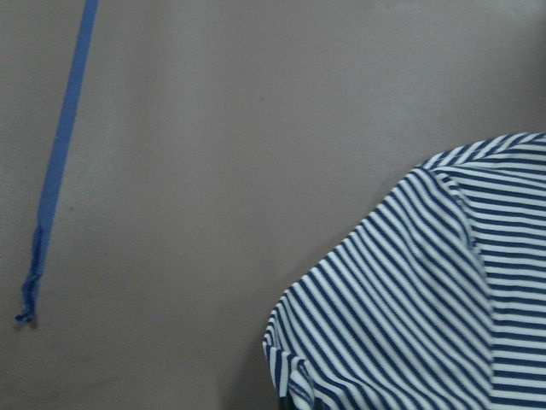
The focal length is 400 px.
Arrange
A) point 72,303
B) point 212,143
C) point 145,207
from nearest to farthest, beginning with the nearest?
point 72,303 < point 145,207 < point 212,143

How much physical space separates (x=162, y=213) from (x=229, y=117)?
8.1cm

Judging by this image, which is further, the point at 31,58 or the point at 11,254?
the point at 31,58

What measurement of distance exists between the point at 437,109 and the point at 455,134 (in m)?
0.023

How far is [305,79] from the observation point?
0.291m

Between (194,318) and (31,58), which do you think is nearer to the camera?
(194,318)

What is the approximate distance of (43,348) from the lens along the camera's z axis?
0.211 meters

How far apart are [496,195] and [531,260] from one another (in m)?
0.046

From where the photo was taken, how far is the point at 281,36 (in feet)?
0.997

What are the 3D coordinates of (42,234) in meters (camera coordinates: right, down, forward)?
(-0.136, 0.016, 0.234)

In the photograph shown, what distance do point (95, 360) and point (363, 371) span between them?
0.144 m

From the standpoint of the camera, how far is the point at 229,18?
30.7 centimetres

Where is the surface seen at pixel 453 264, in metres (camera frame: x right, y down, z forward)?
(0.108, 0.034, 0.238)

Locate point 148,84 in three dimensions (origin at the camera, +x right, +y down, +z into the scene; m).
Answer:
(-0.087, -0.086, 0.279)

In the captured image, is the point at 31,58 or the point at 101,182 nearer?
the point at 101,182

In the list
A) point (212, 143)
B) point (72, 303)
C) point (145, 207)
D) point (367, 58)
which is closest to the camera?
point (72, 303)

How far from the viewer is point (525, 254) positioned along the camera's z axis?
9.67 inches

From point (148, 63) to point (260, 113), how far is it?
0.295ft

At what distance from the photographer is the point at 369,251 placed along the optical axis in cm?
24.3

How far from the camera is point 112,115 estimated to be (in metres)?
0.267

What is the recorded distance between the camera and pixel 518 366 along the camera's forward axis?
0.718ft

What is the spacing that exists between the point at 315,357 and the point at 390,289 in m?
0.059

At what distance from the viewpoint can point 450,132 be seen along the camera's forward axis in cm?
28.3
